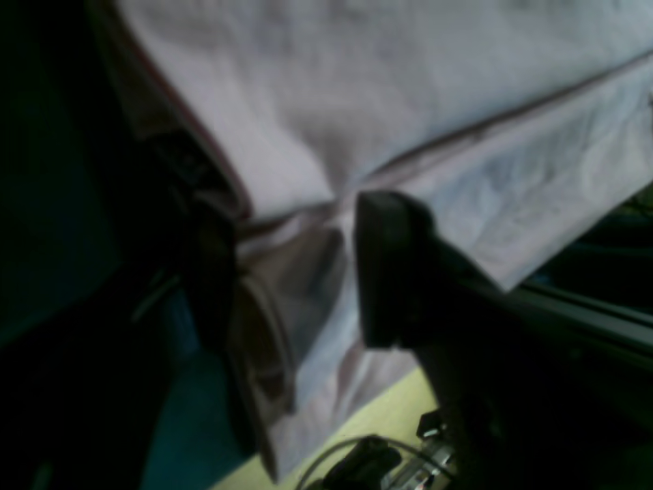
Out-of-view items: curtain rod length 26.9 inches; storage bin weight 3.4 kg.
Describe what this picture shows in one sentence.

A dim, blurry close-up shows dark gripper fingers at a folded piece of pale greyish-pink fabric, with a dark teal area on the left and a thin cable on a yellowish surface below.

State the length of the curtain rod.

The curtain rod is 26.9 inches long.

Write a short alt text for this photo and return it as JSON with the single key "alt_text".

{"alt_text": "Blurry close-up of dark gripper fingers at folded pale fabric in dim light"}

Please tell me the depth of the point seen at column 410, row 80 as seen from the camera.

approx. 132mm

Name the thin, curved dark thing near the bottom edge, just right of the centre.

A thin cable or wire

